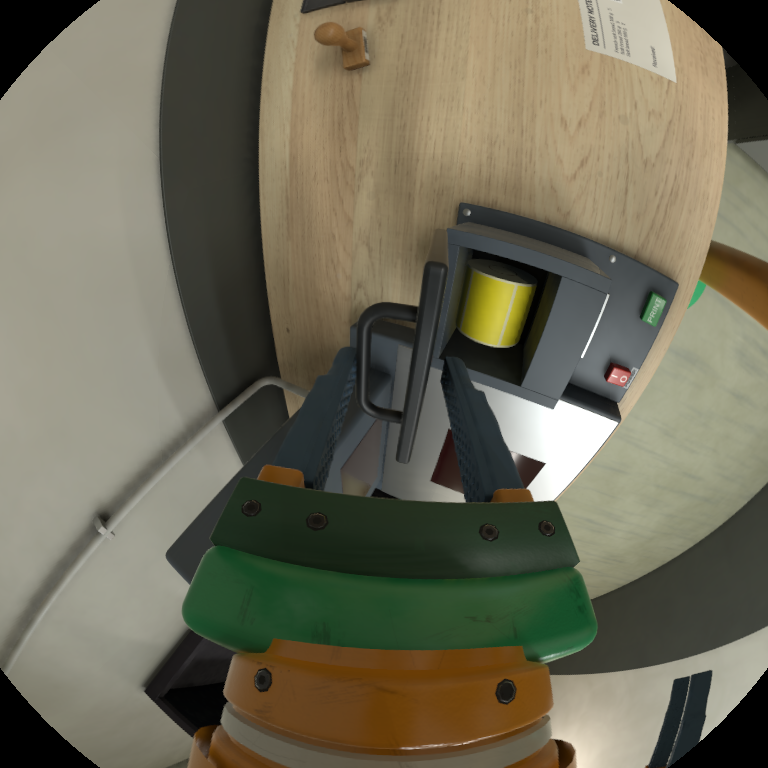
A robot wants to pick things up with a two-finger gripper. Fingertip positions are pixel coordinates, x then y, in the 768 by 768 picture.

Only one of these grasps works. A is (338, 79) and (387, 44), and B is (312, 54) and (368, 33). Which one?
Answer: B

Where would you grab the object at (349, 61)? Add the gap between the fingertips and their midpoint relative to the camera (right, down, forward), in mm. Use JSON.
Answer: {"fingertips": [[335, 61], [340, 19]], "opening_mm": 64, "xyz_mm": [-49, -365, 140]}

